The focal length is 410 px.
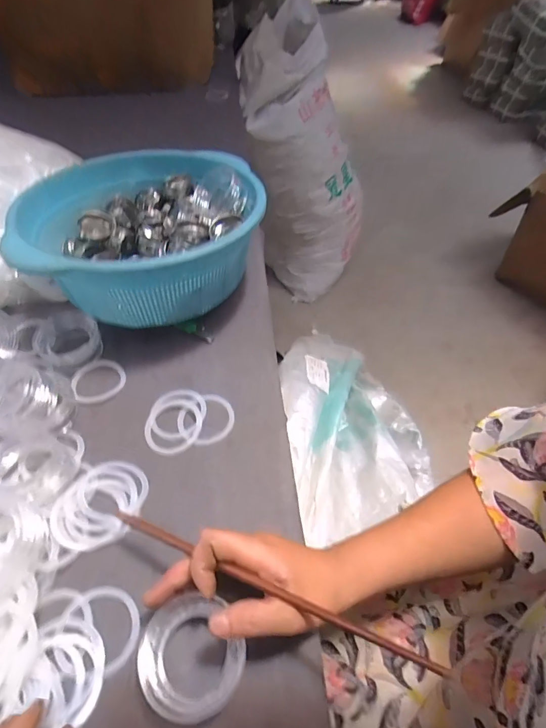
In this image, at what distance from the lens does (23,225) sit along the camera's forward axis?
0.449 meters

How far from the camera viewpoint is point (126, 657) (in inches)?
11.81

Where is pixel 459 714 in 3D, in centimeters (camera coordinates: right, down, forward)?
(15.3, 28.6, 33.6)

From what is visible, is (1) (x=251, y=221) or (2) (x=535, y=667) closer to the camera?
(2) (x=535, y=667)

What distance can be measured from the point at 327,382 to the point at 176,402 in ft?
1.578

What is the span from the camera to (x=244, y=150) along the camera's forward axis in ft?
3.860

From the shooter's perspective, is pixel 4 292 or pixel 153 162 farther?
pixel 153 162

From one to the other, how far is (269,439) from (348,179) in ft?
4.186

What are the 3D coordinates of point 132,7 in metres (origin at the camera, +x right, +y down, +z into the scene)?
(-0.308, -0.780, 0.873)

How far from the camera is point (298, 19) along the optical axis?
1.195 m

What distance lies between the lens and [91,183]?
21.34 inches

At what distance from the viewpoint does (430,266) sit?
1.768m

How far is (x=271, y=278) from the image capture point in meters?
1.543

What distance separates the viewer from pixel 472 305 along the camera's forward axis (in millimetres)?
1642

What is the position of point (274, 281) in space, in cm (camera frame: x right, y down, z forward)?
(0.7, -31.4, 153.7)

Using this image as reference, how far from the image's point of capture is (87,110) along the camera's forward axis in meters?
1.019

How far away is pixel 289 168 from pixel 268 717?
128.2cm

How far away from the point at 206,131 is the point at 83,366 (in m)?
0.914

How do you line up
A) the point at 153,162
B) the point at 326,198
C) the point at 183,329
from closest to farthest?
the point at 183,329, the point at 153,162, the point at 326,198

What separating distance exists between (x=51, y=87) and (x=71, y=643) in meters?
1.183

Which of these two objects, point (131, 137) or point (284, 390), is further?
point (131, 137)

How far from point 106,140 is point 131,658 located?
3.929 ft

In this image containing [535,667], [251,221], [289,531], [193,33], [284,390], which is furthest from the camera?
[193,33]
